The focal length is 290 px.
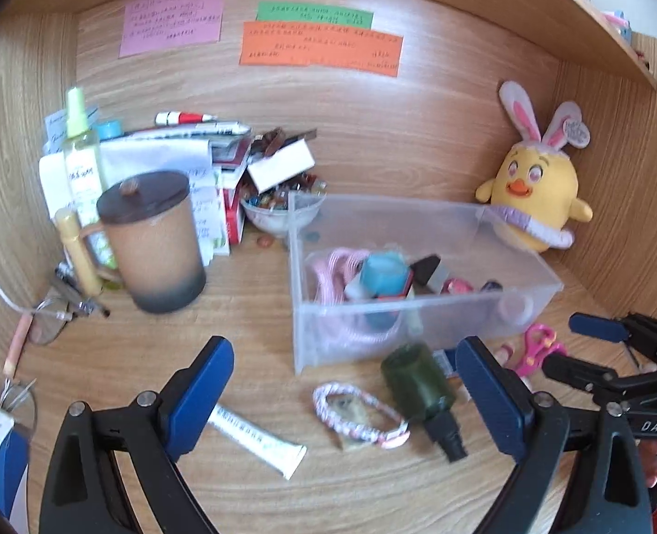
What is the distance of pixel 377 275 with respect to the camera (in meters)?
0.219

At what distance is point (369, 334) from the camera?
202 millimetres

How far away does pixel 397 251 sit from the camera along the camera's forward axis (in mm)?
357

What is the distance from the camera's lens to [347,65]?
11.96 inches

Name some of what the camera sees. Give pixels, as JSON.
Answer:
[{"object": "wooden desk", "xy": [368, 507]}]

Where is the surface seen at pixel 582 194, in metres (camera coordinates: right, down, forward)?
(0.420, -0.119, 0.319)

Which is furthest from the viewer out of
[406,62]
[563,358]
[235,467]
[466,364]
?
[406,62]

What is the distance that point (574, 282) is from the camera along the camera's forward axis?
33.8cm

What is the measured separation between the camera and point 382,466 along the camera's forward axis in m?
0.158

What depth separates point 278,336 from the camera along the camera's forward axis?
244 millimetres

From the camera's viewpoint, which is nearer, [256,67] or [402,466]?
[402,466]

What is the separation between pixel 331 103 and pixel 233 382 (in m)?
0.345

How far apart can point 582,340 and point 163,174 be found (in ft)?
1.661

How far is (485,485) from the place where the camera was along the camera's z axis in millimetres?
137

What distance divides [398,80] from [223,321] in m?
0.369

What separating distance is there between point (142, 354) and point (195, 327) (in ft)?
0.193

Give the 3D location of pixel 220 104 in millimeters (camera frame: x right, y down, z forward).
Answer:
(-145, -210, 311)

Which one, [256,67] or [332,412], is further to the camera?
[256,67]
